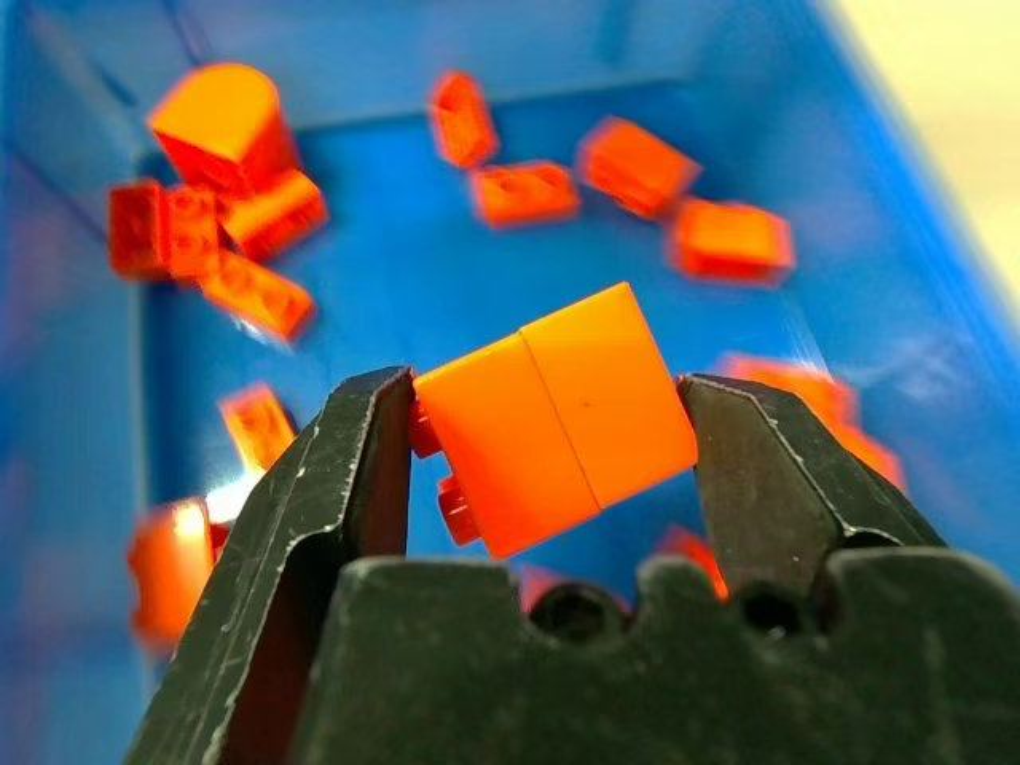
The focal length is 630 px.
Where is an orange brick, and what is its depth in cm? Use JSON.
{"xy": [631, 166], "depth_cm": 21.0}
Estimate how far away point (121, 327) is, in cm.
17.5
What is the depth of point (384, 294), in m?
0.202
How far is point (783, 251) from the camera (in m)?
0.206
